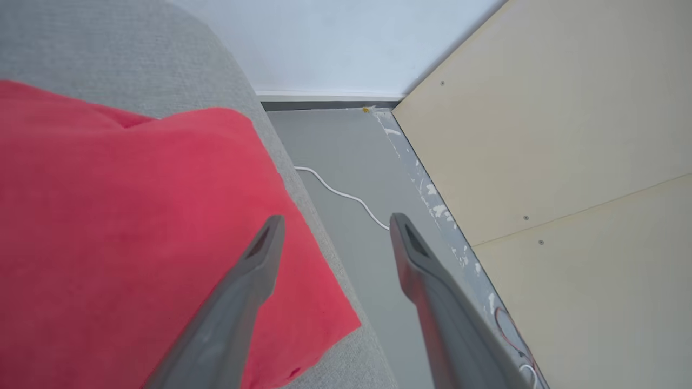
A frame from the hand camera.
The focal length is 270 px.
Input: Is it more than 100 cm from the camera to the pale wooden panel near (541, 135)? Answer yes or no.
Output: No
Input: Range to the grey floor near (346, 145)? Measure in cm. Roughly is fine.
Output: 80
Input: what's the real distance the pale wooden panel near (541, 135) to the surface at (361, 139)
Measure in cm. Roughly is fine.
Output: 50
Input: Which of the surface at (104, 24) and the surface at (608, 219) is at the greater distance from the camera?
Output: surface at (608, 219)
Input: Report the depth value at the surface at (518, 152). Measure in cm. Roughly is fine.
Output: 76
